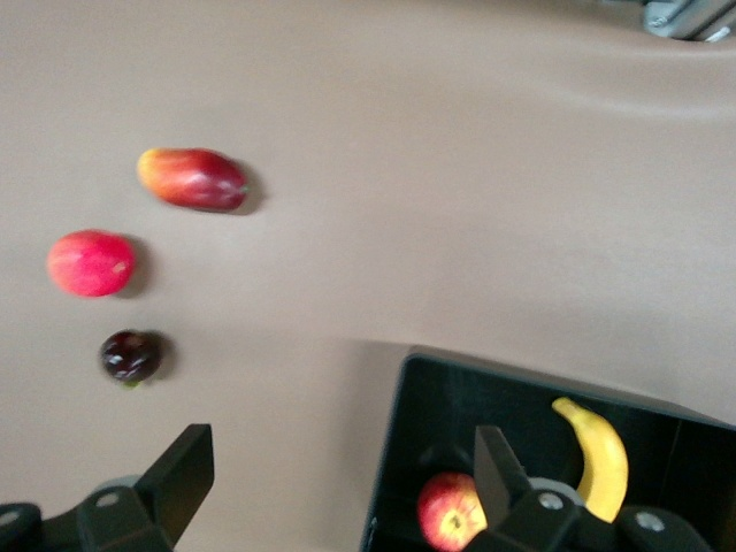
Could you work out the distance between pixel (495, 32) and the dark purple plum at (130, 355)?
(a) 20.8 inches
(b) 42.7 inches
(c) 87.6 inches
Answer: (a) 20.8 inches
Distance of pixel (386, 89) from the lens?
(a) 63.1 inches
(b) 35.0 inches
(c) 19.4 inches
Answer: (c) 19.4 inches
what depth is the dark purple plum at (130, 355) at
(a) 200.0 inches
(b) 90.9 inches
(c) 41.3 inches
(d) 18.8 inches
Answer: (d) 18.8 inches
